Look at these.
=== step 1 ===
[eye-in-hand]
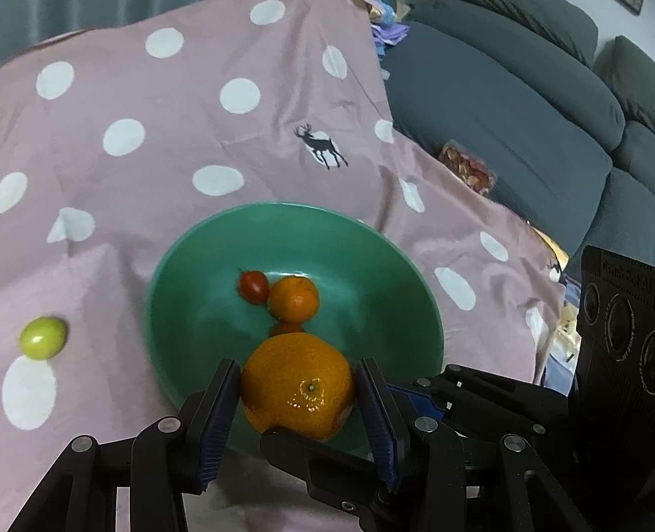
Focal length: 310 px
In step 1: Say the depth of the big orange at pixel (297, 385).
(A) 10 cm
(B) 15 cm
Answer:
A
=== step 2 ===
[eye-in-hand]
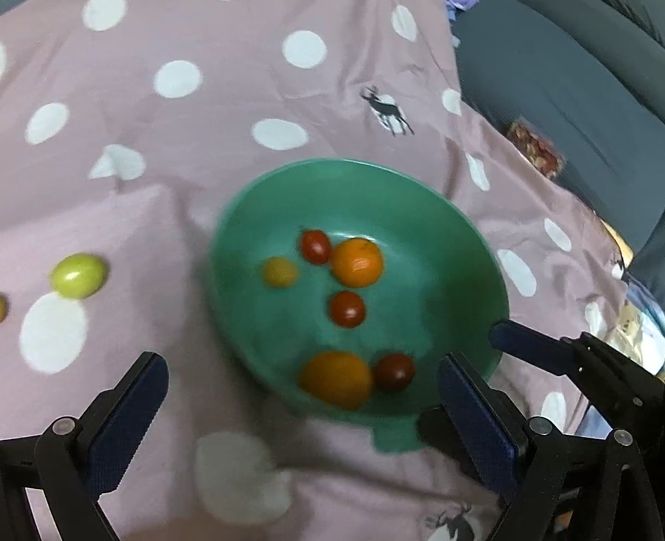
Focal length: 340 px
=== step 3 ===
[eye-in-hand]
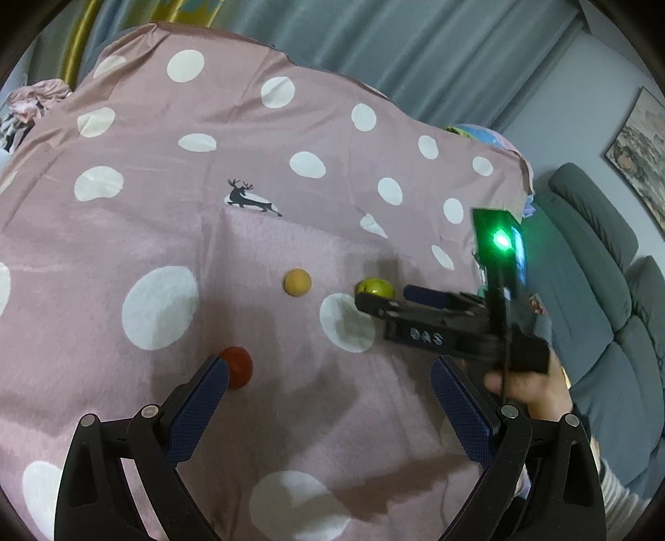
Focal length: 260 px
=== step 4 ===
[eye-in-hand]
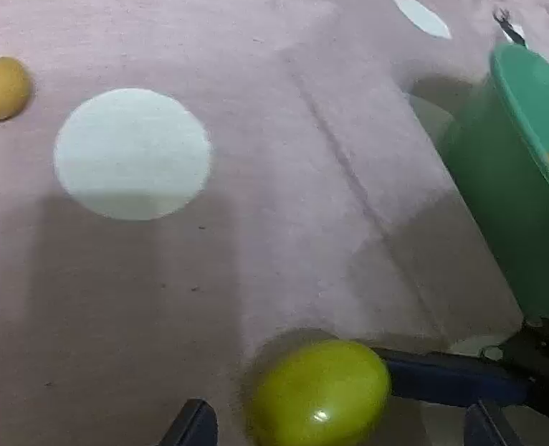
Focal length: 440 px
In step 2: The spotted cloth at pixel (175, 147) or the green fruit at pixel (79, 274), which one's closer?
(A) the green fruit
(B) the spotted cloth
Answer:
A
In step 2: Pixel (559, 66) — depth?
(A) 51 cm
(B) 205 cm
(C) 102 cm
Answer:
A
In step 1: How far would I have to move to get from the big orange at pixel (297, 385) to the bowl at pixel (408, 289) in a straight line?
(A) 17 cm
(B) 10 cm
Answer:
A
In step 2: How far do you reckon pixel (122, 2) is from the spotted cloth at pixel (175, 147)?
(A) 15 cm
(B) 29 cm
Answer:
B
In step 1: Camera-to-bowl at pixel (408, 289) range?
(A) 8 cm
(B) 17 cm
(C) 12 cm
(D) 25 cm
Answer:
D
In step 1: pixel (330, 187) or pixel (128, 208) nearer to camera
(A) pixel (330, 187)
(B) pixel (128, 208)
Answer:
B
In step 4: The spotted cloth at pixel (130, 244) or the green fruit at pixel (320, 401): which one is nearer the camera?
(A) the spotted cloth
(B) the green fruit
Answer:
B
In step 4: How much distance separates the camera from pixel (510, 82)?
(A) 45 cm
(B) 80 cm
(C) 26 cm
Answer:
C
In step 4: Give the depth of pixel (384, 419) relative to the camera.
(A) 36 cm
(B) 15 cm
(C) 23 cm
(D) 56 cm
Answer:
B
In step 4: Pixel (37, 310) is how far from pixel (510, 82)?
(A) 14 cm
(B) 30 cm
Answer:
B
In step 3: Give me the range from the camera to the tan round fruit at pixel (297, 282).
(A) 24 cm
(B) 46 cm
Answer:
A
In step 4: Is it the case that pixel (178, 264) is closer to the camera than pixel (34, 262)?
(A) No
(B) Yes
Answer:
A
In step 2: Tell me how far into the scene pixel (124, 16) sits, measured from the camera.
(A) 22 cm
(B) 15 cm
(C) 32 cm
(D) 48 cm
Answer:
C
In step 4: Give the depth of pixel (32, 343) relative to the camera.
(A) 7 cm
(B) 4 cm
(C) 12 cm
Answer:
C
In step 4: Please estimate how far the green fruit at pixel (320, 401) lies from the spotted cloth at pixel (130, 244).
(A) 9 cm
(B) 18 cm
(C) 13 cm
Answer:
A
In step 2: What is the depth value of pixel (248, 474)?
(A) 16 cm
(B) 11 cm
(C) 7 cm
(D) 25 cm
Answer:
A
